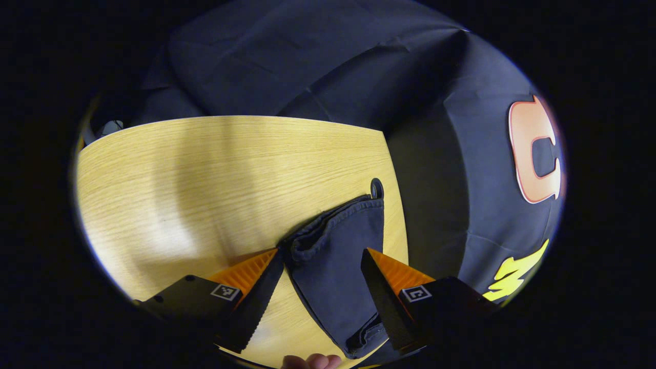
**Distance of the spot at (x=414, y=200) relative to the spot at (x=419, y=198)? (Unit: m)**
0.015

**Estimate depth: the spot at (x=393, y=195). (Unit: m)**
0.365

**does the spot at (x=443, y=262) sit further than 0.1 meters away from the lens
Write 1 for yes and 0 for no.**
1

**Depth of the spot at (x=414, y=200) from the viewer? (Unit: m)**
0.365

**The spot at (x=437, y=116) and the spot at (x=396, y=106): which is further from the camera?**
spot at (x=396, y=106)

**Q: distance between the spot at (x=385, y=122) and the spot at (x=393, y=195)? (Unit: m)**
0.221

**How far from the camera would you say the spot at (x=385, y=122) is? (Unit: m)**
0.387

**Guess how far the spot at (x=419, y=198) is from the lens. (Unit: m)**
0.353

